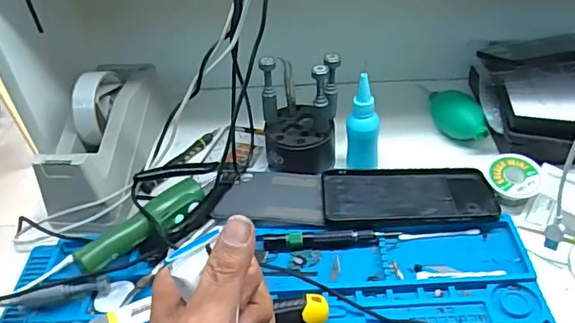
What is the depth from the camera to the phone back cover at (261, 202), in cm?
53.3
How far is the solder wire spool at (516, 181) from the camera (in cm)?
51.2
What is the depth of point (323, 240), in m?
0.48
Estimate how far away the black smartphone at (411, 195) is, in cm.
52.4
